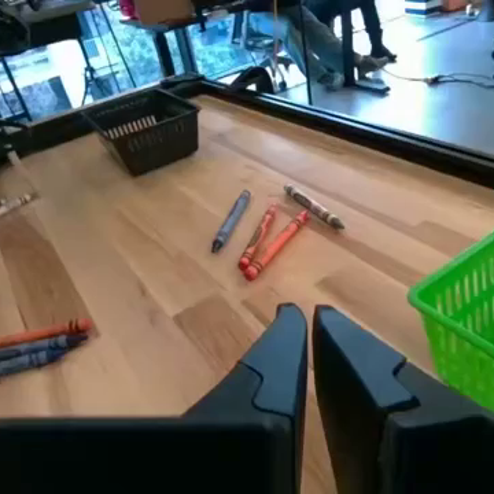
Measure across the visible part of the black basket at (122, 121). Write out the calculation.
Physical size: about 10.9 cm
Edge pixels: (106, 145), (198, 110)
Size in pixels = sqrt((198 - 106)^2 + (145 - 110)^2) = 98 px
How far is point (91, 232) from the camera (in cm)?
42.4
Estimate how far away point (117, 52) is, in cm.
303.9
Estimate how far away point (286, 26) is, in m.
3.193
